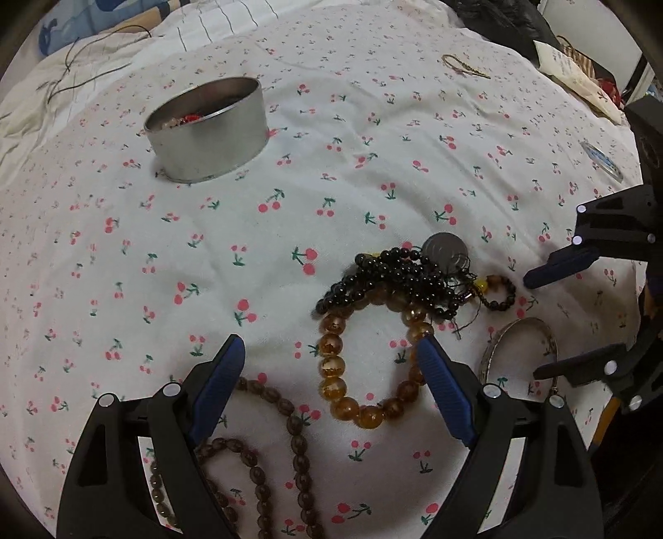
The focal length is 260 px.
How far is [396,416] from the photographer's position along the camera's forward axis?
107mm

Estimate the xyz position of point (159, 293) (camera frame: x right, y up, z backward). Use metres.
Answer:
(-0.104, -0.014, -0.131)

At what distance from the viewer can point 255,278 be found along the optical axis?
137 mm

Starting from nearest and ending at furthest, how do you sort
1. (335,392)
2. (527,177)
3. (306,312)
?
(335,392) → (306,312) → (527,177)

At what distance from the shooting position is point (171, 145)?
131 millimetres

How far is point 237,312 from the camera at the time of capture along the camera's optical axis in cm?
13.2

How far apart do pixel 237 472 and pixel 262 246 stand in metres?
0.13

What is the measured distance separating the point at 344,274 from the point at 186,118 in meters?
0.19

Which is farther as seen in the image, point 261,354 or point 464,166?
point 464,166

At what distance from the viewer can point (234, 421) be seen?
0.11 m

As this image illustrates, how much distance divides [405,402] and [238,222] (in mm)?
137

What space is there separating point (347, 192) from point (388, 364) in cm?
10.6

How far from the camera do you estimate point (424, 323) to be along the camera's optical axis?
130 mm

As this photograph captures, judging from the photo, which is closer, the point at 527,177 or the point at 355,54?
the point at 527,177

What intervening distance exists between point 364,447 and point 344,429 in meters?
0.01

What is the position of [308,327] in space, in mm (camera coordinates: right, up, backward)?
(-11, -30, -132)

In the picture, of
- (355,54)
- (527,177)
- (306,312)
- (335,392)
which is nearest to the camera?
(335,392)

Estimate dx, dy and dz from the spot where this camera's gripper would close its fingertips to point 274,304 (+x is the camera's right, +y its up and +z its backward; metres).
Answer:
(-0.029, 0.016, -0.004)

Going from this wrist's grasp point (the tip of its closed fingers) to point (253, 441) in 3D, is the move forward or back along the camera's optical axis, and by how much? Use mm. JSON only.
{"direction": "back", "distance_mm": 25}

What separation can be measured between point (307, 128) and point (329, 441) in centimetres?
21.3

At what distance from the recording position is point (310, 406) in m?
0.11

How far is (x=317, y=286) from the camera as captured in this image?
5.46 inches

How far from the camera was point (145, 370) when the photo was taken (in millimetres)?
119

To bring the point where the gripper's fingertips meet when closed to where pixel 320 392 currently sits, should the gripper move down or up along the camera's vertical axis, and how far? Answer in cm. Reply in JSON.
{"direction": "down", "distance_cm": 2.5}

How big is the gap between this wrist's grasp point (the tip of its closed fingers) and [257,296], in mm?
44

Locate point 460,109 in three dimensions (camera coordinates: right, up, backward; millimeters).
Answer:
(146, 181, -217)

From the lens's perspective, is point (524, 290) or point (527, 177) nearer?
point (524, 290)
